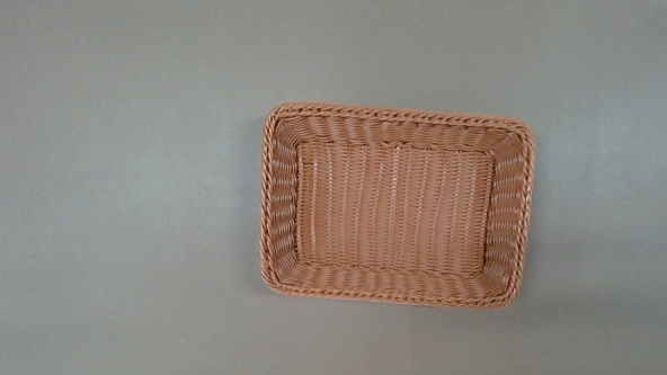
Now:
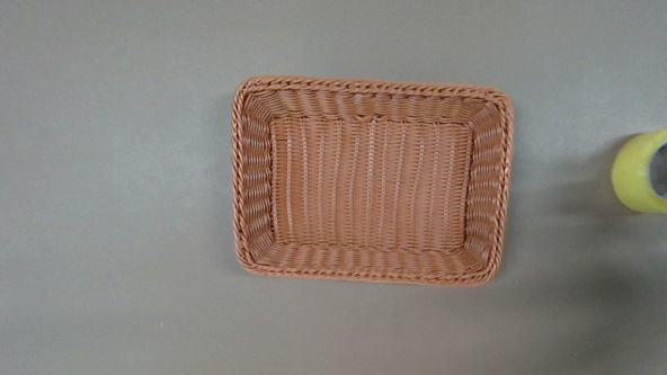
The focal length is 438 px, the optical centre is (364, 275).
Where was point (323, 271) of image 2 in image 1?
[347, 292]
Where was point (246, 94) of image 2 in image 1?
[277, 119]
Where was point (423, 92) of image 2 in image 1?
[448, 122]
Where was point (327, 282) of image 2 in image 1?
[349, 302]
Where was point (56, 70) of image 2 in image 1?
[93, 92]
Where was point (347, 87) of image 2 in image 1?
[375, 115]
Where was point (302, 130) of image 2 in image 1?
[328, 154]
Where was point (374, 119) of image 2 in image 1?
[399, 146]
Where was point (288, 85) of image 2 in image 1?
[319, 111]
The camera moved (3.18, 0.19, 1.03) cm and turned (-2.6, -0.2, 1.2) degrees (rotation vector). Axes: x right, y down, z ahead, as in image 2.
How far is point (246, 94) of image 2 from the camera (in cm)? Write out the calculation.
Same point in image 1: (277, 119)
Lens distortion: small
Corrected for the turn = (277, 119) rotated by (2.6, 0.2, -1.2) degrees = (274, 98)
Disparity in x = 274 - 246 = 28 px
Pixels from centre = 274 - 364 = -90 px
Depth = (focal length * move right - pixels from centre * move ahead) / disparity = (438 * 3.18 - (-90) * 1.03) / 28 = (1392.84 - (-92.7)) / 28 = 1485.54 / 28 = 53.1 cm
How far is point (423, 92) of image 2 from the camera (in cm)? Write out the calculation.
Same point in image 1: (448, 122)
Lens distortion: small
Corrected for the turn = (448, 122) rotated by (2.6, 0.2, -1.2) degrees = (448, 97)
Disparity in x = 448 - 423 = 25 px
Pixels from centre = 448 - 364 = 84 px
Depth = (focal length * move right - pixels from centre * move ahead) / disparity = (438 * 3.18 - 84 * 1.03) / 25 = (1392.84 - 86.52) / 25 = 1306.32 / 25 = 52.3 cm
